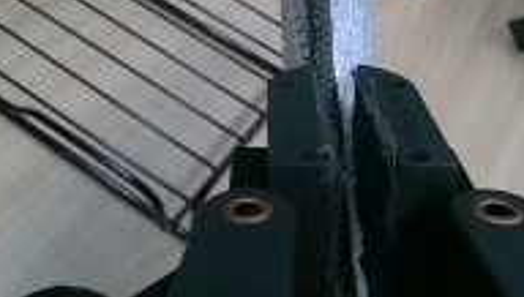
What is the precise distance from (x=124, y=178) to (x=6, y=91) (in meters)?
0.075

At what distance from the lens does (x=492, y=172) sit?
12.10 inches

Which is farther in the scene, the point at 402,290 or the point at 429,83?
the point at 429,83

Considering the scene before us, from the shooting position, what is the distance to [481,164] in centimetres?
30.9

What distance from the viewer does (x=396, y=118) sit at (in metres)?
0.088

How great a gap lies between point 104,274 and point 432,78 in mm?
209

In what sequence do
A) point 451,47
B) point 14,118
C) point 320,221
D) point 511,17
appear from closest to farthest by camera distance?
point 320,221
point 14,118
point 451,47
point 511,17

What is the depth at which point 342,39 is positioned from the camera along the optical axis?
4.80 inches

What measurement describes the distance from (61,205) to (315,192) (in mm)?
198

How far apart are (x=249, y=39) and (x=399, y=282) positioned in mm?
260

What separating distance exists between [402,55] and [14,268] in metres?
0.232

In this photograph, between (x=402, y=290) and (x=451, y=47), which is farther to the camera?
(x=451, y=47)

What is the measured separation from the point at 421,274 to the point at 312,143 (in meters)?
0.023

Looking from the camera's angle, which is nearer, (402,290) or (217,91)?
(402,290)

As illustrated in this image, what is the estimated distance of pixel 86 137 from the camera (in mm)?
275

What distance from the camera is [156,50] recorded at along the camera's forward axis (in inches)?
12.28

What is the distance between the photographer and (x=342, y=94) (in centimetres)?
10.9

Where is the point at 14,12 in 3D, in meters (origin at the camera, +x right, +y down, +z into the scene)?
(-0.130, -0.072, 0.311)

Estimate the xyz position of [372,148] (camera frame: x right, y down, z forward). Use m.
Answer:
(0.016, 0.000, 0.087)

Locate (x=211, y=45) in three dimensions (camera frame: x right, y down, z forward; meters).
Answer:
(-0.027, -0.057, 0.321)

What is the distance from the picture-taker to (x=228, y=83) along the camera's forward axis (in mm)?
308

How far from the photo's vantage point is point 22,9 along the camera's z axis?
31.2cm

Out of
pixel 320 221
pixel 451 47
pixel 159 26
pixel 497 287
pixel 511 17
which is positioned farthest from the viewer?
pixel 511 17
